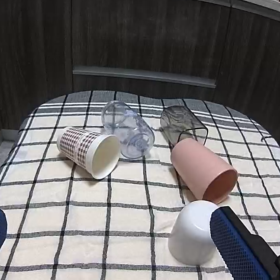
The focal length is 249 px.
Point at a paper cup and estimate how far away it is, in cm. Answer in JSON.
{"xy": [89, 150], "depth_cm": 37.1}
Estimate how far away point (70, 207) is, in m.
0.349
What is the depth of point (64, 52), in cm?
93.5
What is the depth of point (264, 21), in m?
0.748
